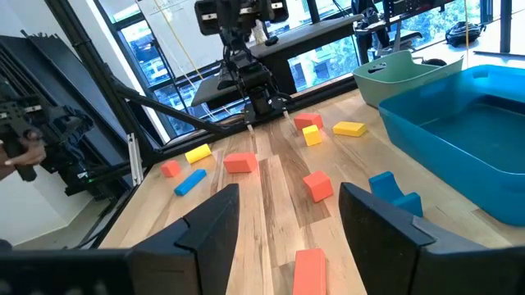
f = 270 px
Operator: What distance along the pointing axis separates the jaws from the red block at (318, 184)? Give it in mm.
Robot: Roughly 233 millimeters.
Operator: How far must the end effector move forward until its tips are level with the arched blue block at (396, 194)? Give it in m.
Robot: It's 0.186 meters.
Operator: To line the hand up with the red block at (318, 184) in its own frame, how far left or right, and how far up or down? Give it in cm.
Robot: Shift 6.1 centimeters right and 12.1 centimeters down.
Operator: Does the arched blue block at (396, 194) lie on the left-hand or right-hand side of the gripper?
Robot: Easy: right.
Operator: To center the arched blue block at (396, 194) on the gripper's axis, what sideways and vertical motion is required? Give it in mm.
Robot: Go 146 millimeters right and 110 millimeters down.
